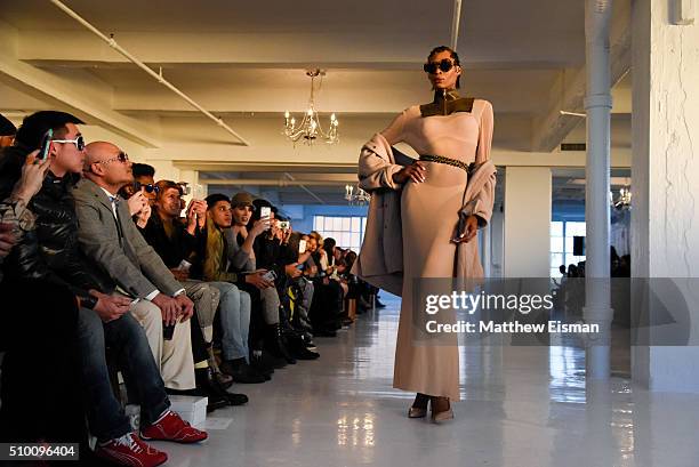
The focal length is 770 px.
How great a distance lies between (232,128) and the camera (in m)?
13.5

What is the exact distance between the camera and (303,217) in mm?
30891

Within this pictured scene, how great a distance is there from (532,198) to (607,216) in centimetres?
801

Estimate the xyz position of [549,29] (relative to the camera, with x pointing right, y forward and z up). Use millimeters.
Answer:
(2031, 7840, 2072)

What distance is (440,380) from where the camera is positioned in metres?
3.36

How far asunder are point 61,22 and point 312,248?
3.63 meters

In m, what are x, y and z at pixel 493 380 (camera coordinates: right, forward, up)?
(0.90, 4.80, -0.92)

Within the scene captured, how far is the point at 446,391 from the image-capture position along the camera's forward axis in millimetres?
3354

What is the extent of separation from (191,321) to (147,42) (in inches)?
223

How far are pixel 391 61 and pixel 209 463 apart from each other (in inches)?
245

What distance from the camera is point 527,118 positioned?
43.1 ft

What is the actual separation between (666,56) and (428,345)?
275 centimetres

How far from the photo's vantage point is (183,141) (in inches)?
544

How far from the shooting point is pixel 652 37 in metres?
4.92

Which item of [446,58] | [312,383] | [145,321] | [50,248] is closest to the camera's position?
[50,248]

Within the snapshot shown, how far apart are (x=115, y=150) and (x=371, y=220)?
1.26 meters

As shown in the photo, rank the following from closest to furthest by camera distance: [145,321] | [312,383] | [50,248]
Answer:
[50,248], [145,321], [312,383]

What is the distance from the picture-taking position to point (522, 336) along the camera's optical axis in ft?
27.0

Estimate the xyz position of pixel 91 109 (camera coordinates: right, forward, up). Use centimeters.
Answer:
(-352, 1059, 170)

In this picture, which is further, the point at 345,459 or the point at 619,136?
the point at 619,136

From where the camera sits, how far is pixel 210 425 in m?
3.11

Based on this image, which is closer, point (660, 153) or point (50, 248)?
point (50, 248)

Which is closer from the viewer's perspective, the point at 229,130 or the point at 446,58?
the point at 446,58
